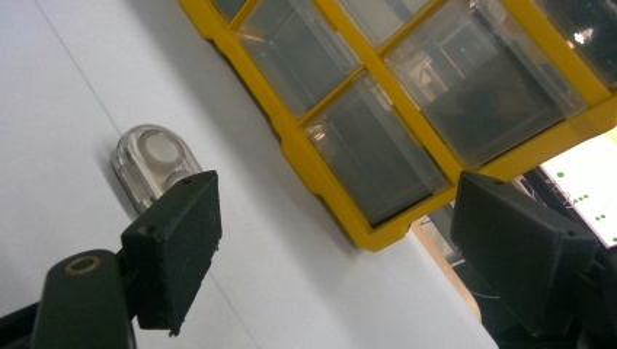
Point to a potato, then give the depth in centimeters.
no potato in view
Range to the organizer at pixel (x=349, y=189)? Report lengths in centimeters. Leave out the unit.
29.5
